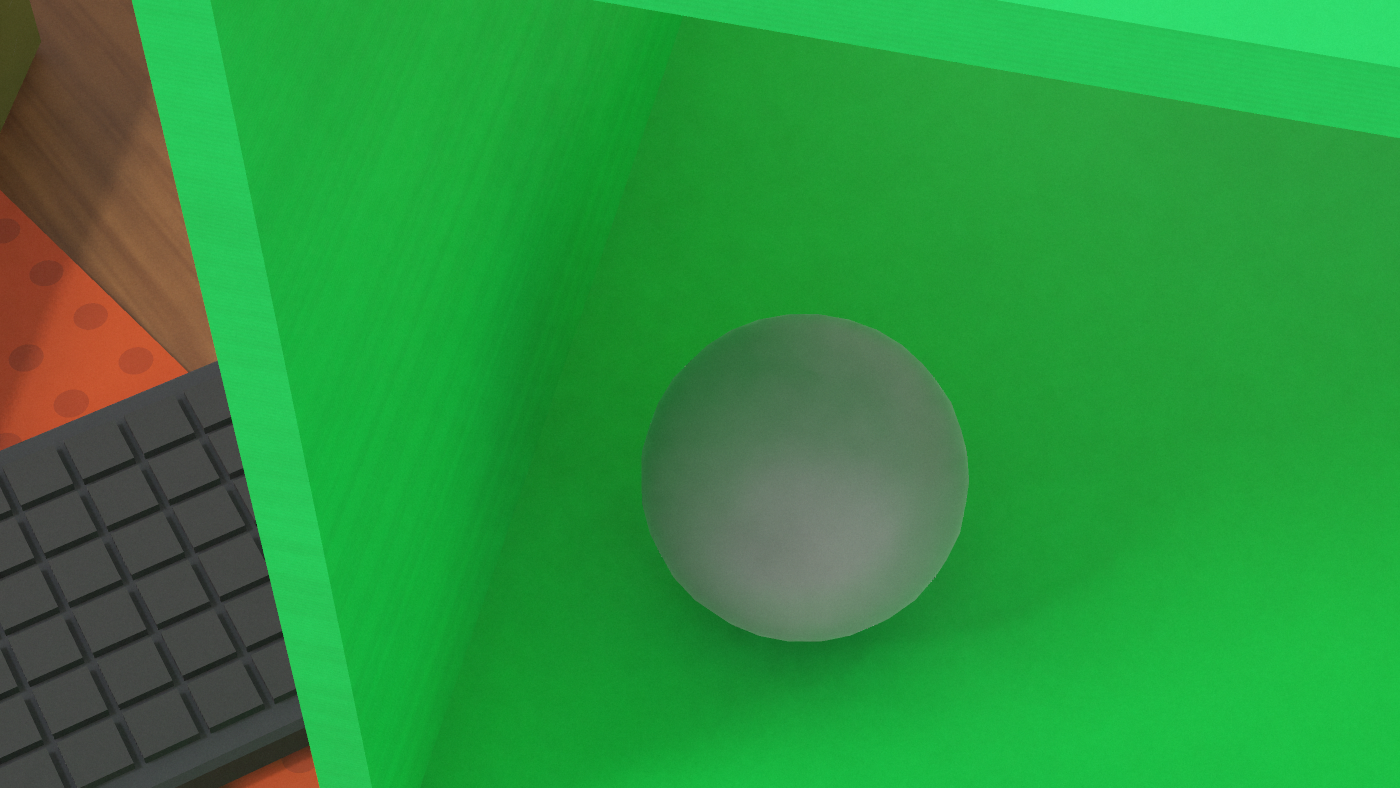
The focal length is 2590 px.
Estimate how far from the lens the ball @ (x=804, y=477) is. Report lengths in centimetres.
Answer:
~31.8 cm
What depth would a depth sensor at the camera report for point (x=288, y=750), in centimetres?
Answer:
~71.6 cm
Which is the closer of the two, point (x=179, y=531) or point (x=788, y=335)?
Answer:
point (x=788, y=335)
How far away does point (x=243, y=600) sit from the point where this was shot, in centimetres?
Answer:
~73.1 cm
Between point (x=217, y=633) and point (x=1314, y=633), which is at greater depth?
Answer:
point (x=217, y=633)
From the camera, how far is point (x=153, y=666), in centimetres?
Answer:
~71.8 cm
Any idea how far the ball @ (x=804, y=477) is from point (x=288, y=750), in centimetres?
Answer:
~42.8 cm
